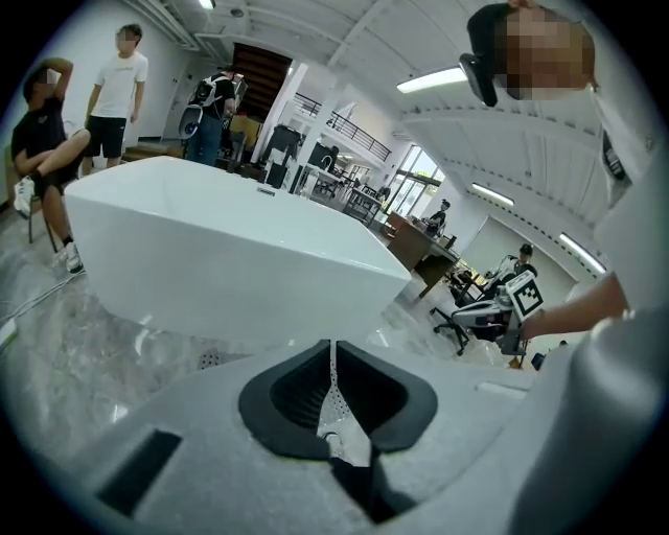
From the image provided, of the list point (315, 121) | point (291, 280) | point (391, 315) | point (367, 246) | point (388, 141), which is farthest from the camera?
point (388, 141)

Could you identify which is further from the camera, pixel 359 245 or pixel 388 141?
pixel 388 141

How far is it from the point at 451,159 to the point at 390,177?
9.661ft

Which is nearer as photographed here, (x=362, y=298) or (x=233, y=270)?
(x=233, y=270)

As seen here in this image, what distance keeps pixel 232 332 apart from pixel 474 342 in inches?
123.27

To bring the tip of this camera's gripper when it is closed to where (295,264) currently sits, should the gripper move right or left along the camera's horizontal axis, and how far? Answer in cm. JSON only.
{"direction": "left", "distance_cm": 12.5}

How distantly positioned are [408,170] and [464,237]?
3.498 m

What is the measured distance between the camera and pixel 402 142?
5387 mm

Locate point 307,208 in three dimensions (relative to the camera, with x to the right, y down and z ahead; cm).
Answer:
(-17.4, -36.9, 98.5)

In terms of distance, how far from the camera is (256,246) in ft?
1.277

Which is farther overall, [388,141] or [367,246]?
[388,141]

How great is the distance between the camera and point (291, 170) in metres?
2.458

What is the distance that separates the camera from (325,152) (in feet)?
9.509

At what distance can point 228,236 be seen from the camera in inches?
13.76

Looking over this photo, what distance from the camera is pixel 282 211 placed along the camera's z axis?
86.3 cm

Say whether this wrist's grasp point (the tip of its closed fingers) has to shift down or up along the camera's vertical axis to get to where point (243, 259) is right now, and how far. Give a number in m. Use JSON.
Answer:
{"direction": "up", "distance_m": 0.069}

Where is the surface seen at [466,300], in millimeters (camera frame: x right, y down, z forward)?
(1574, 420, 1549)

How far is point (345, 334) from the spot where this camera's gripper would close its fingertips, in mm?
834

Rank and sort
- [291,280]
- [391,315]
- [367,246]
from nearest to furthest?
[291,280], [367,246], [391,315]

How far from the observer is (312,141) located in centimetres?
258.3

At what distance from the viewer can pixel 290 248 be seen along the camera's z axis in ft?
1.397

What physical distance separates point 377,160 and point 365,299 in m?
7.179

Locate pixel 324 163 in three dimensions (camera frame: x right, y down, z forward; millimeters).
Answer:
(-214, -2158, 3011)

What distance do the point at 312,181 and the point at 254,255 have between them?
2.505 feet

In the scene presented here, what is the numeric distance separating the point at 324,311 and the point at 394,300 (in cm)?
133.7

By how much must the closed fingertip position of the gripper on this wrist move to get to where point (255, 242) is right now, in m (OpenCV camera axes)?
(-0.213, -0.112, 0.273)

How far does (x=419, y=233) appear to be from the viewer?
1.569 meters
